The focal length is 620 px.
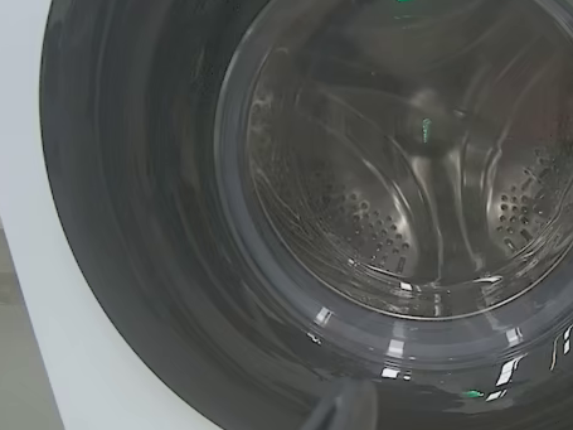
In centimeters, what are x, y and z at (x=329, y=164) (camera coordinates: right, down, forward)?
(3.5, -4.0, 51.7)

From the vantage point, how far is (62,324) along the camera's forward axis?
55.3 centimetres

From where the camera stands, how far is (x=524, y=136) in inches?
18.47

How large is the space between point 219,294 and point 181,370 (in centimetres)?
6.7

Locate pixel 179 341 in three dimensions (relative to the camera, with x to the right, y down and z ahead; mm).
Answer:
(-78, 96, 501)

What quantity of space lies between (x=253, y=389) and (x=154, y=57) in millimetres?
242

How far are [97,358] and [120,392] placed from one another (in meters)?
0.03

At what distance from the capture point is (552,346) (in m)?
0.47

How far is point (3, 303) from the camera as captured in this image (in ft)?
5.22

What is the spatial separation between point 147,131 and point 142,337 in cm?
14.9

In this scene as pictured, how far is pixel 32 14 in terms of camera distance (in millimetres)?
487

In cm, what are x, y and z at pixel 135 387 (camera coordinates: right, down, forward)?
(-12.3, 14.5, 55.9)

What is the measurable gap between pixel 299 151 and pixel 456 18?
0.15 meters

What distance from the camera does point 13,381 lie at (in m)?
1.24

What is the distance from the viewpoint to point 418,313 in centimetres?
53.0

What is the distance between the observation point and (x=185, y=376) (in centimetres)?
50.8

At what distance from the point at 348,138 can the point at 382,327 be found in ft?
0.53

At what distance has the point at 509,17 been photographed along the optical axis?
1.417ft
